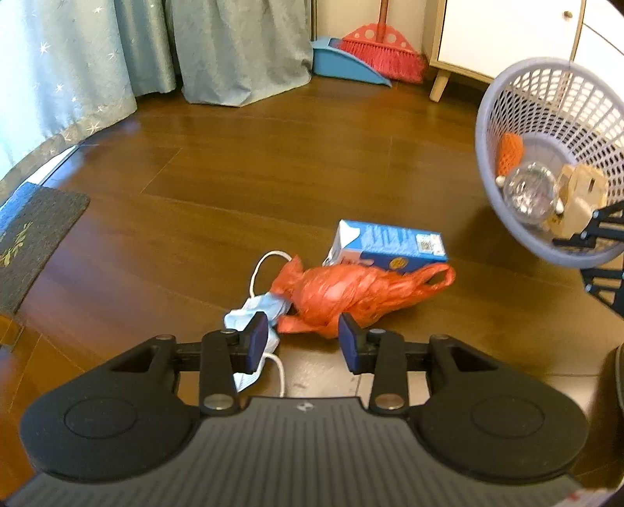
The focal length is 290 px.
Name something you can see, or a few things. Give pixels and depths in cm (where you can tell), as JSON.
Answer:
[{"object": "basket", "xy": [487, 116], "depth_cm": 25.8}, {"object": "crumpled orange plastic bag", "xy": [353, 293], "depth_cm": 27.1}, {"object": "blue milk carton", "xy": [390, 243], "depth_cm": 30.3}, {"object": "blue dustpan", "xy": [343, 64], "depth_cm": 73.0}, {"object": "pale blue face mask", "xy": [249, 312]}, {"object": "red broom", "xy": [380, 51], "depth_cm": 73.4}]

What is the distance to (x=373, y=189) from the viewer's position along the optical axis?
0.449 metres

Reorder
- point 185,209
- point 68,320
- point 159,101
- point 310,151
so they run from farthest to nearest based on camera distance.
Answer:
1. point 159,101
2. point 310,151
3. point 185,209
4. point 68,320

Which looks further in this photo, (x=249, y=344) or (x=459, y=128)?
(x=459, y=128)

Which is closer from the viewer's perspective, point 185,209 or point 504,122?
point 504,122

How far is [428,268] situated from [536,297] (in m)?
0.212

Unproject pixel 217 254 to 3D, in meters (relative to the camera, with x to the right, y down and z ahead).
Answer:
(-0.116, 0.007, 0.366)

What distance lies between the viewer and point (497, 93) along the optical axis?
25.1 centimetres

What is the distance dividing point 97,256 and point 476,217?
0.597 metres

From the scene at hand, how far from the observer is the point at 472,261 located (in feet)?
1.179

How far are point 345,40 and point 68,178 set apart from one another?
2.929 ft

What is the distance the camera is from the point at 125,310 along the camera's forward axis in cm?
30.7

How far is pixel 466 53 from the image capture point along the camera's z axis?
533 mm

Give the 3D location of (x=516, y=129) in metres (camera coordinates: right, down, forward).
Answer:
(0.319, -0.182, 0.333)

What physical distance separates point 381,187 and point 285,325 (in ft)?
0.923

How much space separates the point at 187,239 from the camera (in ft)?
1.250

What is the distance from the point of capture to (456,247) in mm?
375

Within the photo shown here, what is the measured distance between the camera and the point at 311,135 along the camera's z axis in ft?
1.814
